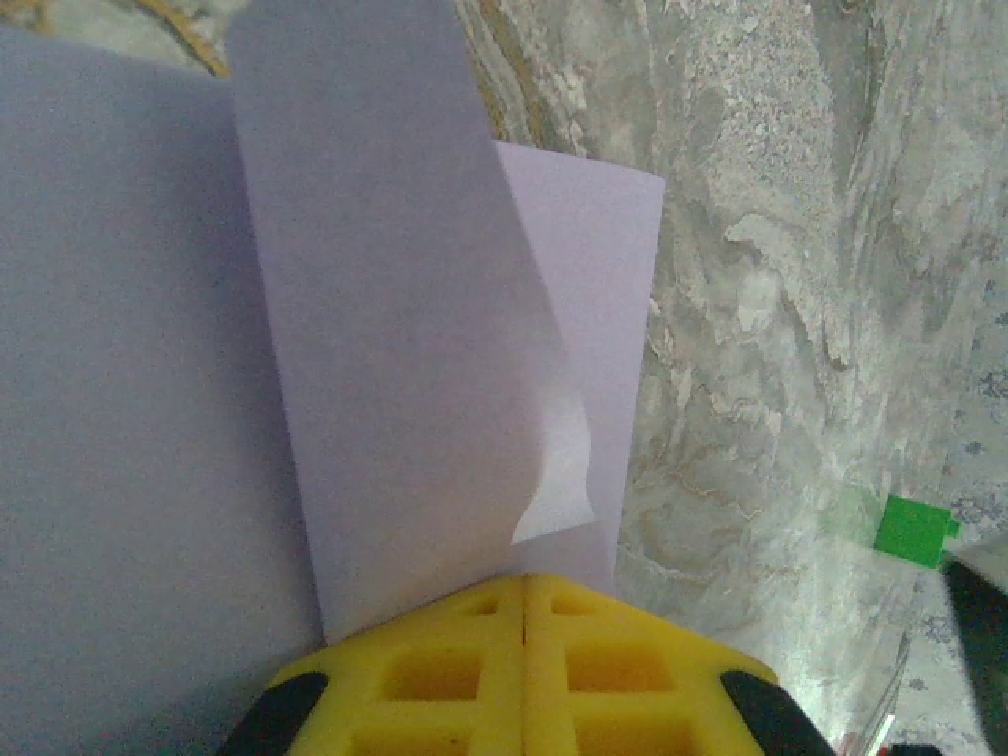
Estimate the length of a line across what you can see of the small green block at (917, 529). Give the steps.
Physical size ~ 3.2 cm
Endpoints: (908, 561), (926, 504)
Size in the image = sqrt((926 - 908)**2 + (561 - 504)**2) = 60 px
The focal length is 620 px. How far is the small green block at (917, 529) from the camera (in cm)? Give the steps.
Depth = focal length * physical size / size in the image = 620 * 3.2 / 60 = 33.1 cm
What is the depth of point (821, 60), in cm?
14.7
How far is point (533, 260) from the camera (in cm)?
8.0
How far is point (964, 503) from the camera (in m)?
0.55
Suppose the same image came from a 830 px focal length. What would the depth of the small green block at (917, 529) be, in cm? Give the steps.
Depth = focal length * physical size / size in the image = 830 * 3.2 / 60 = 44.3 cm
